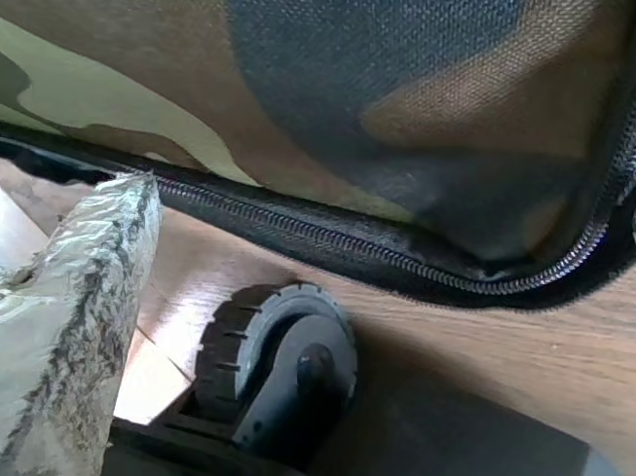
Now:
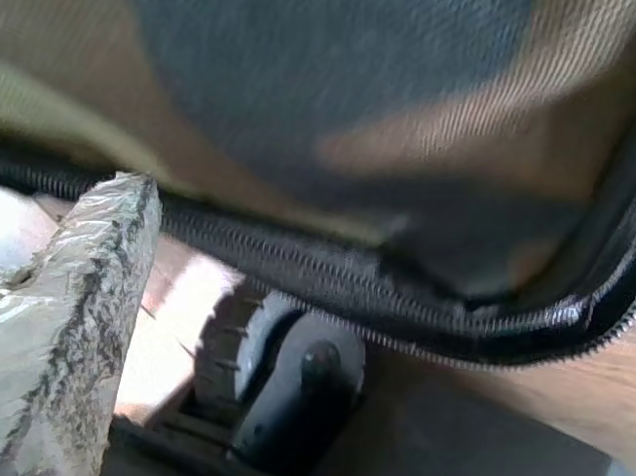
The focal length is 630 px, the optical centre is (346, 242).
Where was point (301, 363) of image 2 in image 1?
[297, 365]
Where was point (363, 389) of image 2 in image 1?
[355, 393]
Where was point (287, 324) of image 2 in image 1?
[285, 327]
